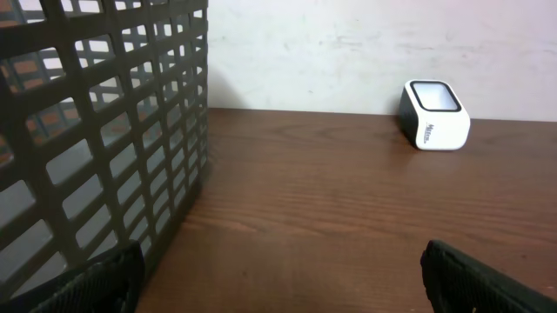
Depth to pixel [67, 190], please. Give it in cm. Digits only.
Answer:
14
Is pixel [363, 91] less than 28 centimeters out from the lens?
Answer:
nope
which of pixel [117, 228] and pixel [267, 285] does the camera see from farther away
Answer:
pixel [267, 285]
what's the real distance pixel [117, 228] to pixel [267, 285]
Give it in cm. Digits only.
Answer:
15
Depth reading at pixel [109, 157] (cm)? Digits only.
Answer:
17
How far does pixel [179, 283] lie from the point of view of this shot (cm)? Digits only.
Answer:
27
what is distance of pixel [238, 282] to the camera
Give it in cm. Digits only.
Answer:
27
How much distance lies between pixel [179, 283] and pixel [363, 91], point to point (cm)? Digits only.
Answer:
49
